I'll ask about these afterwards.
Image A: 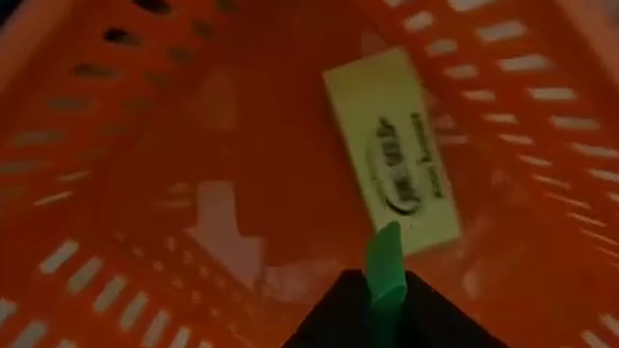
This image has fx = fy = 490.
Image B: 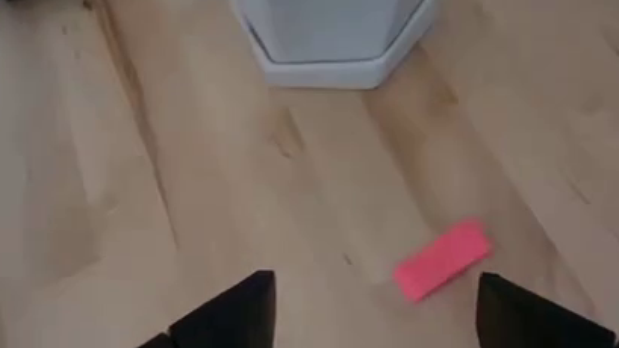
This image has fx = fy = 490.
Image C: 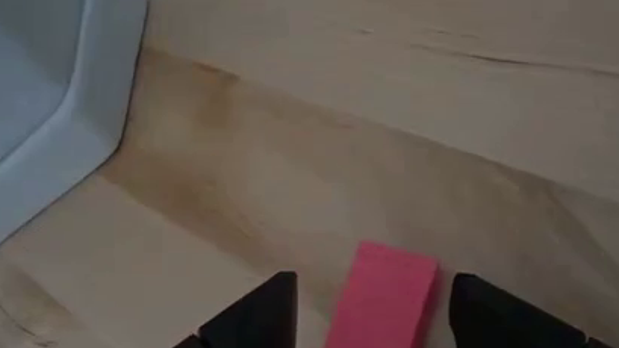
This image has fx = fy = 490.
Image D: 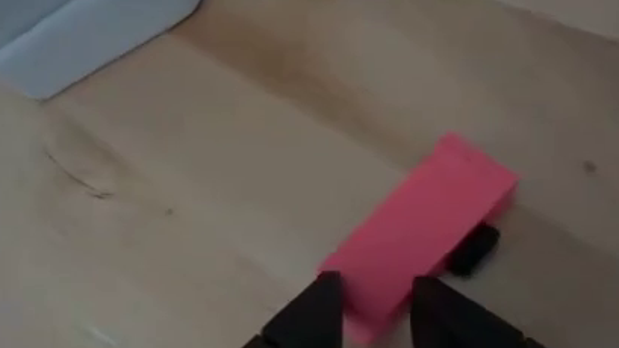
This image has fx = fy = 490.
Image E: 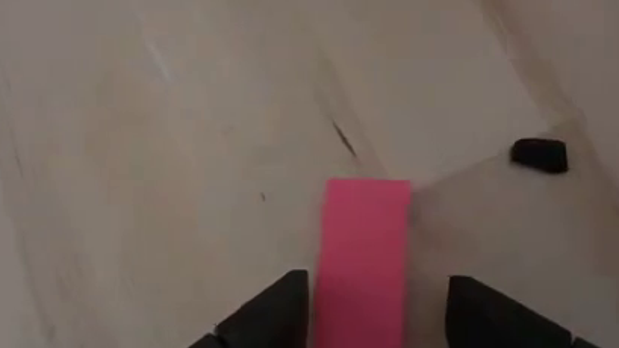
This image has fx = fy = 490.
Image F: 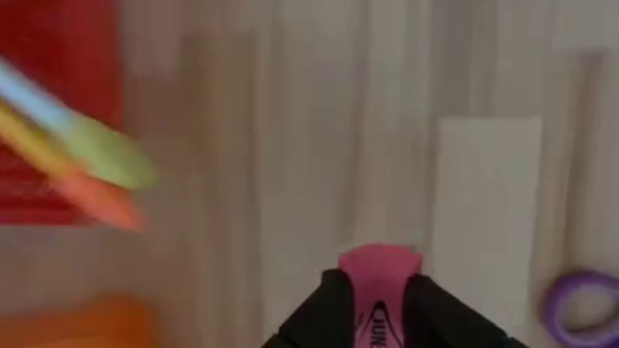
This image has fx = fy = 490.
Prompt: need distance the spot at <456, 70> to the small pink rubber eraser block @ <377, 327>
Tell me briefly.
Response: About 11.8 cm.

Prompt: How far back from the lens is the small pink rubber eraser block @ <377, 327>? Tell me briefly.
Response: 9.8 cm or so.

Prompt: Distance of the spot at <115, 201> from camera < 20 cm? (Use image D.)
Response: yes

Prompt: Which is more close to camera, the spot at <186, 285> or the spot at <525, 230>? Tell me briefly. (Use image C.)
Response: The nearer one is the spot at <525, 230>.

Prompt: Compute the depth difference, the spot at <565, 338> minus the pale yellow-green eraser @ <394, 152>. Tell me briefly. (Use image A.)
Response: by 2.1 cm

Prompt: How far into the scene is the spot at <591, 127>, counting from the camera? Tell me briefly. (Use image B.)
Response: 26.5 cm from the camera.

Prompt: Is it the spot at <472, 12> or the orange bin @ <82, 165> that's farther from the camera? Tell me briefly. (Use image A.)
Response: It's the orange bin @ <82, 165>.

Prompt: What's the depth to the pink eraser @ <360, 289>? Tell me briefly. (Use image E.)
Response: Its depth is about 10.4 cm.

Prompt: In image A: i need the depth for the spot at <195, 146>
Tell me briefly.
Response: 11.9 cm from the camera.

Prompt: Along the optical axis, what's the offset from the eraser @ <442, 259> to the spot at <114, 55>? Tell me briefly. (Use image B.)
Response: Around 11.8 cm, I think.

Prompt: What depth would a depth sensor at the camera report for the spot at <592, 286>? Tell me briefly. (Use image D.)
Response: It's roughly 7.8 cm from the lens.

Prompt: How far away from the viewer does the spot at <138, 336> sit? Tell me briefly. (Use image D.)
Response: 10.5 cm or so.

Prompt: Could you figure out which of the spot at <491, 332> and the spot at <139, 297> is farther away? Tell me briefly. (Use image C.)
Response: That would be the spot at <139, 297>.

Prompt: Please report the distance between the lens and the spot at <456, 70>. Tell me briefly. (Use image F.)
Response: Approximately 18.3 cm.

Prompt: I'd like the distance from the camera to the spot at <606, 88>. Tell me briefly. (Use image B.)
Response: 27.3 cm.

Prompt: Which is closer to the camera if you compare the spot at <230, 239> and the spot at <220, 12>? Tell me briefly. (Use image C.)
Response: The spot at <230, 239> is closer.

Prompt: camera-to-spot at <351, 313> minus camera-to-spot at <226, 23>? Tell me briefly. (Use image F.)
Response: Estimated -9.8 cm.

